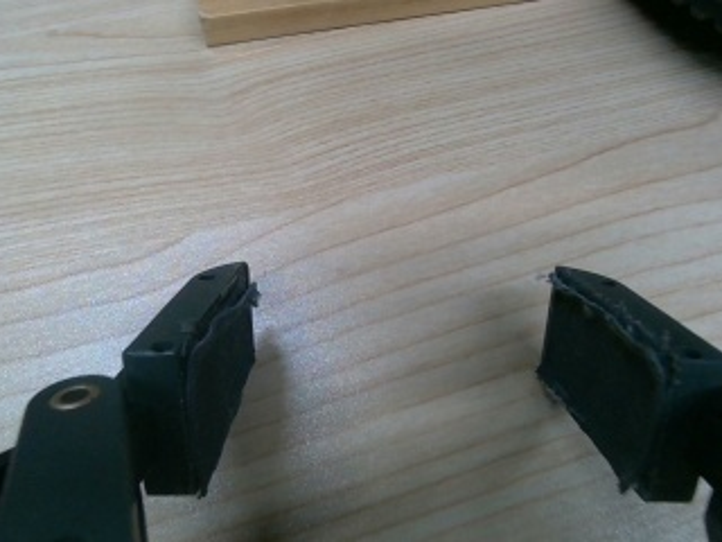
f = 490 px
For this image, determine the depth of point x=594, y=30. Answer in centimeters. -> 16.9 cm.
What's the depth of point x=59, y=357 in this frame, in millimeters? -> 107 mm.
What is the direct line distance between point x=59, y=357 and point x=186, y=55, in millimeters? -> 103 mm.
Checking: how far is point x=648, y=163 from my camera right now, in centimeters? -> 13.9 cm.
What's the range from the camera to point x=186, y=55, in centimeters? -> 15.7 cm.
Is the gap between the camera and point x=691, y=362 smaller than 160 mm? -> Yes.
